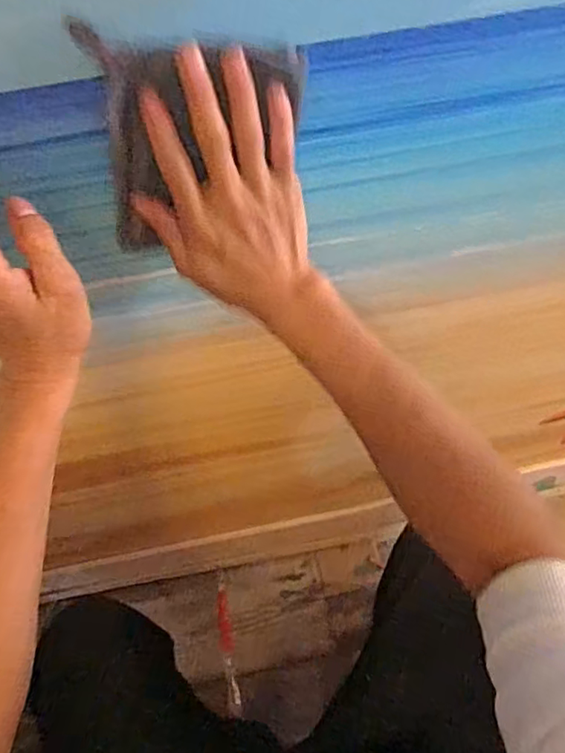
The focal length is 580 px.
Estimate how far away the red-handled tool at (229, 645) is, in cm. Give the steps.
Edges: (219, 574), (236, 717)
Actual span across the view ≈ 22.8 cm
Span in pixels = √((236 − 219)² + (717 − 574)²) = 144 px
Depth = focal length × actual span ÷ span in pixels = 580 × 22.8 ÷ 144 = 91.8 cm
